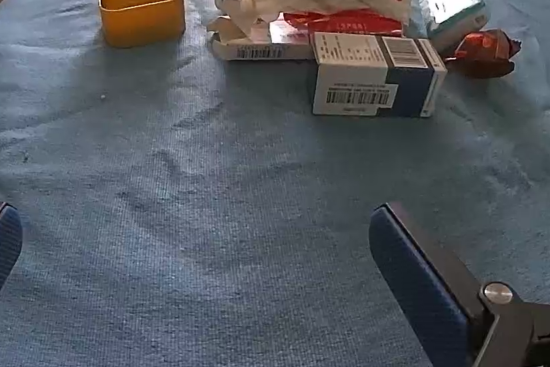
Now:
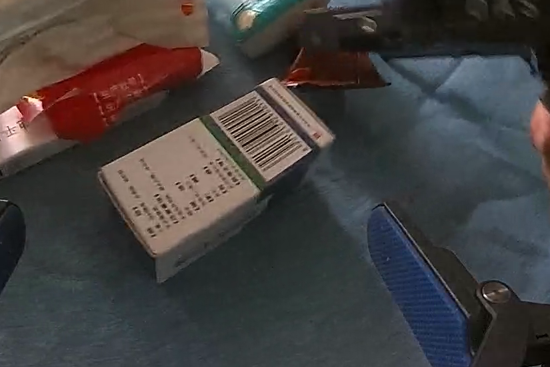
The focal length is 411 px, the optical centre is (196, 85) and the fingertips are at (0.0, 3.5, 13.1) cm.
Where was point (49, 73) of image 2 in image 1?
[316, 6]
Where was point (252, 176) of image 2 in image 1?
[387, 61]
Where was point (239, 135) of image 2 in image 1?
[391, 47]
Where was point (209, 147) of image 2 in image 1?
[373, 45]
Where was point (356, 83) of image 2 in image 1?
[496, 74]
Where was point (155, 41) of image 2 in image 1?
[377, 9]
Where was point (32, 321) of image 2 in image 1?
[257, 123]
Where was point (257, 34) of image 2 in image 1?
[439, 34]
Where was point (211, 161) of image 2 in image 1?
[370, 49]
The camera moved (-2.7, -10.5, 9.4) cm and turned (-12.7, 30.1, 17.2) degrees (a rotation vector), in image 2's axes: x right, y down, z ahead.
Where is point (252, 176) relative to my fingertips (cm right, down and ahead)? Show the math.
Match in image 1: (387, 61)
Lens distortion: large, but it mostly cancels out here
Without the rotation = (387, 61) rotated by (12.7, -30.1, -17.2) degrees = (136, -50)
Disparity in y = -50 - 176 = -226 px
Pixels from centre = -50 - 85 = -135 px
Depth = (focal length * move down - pixels from centre * move ahead) / disparity = (411 * (-10.5) - (-135) * 9.4) / (-226) = (-4315.5 - (-1269)) / (-226) = -3046.5 / (-226) = 13.5 cm
Right of the camera = (x - centre x) * depth / focal length = (252 - 196) * 13.5 / 411 = 1.8 cm
Down from the camera = (y - centre y) * depth / focal length = (176 - 85) * 13.5 / 411 = 3.0 cm
Offset = (right, down, depth) - fingertips = (1.8, 3.0, 13.5) - (0.0, 3.5, 13.1) = (1.8, -0.5, 0.4) cm
Would closing now pinch that exact spot? maybe
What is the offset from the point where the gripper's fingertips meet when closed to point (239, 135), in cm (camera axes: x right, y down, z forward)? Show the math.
Match in image 1: (391, 47)
Lens distortion: large, but it mostly cancels out here
Without the rotation = (391, 47) rotated by (12.7, -30.1, -17.2) degrees = (136, -65)
Disparity in y = -65 - 135 = -200 px
Pixels from centre = -65 - 85 = -150 px
Depth = (focal length * move down - pixels from centre * move ahead) / disparity = (411 * (-10.5) - (-150) * 9.4) / (-200) = (-4315.5 - (-1410)) / (-200) = -2905.5 / (-200) = 14.5 cm
Right of the camera = (x - centre x) * depth / focal length = (239 - 196) * 14.5 / 411 = 1.5 cm
Down from the camera = (y - centre y) * depth / focal length = (135 - 85) * 14.5 / 411 = 1.8 cm
Offset = (right, down, depth) - fingertips = (1.5, 1.8, 14.5) - (0.0, 3.5, 13.1) = (1.5, -1.7, 1.4) cm
Would closing now pinch that exact spot? no
